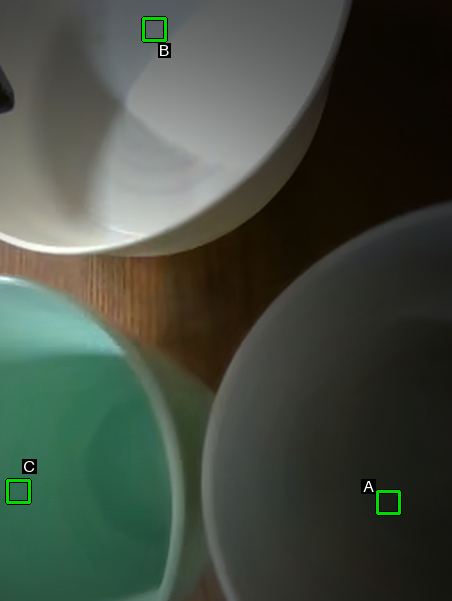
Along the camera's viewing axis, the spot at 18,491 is 150mm out.
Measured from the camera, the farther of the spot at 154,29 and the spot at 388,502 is the spot at 154,29.
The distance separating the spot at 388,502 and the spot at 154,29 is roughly 159mm.
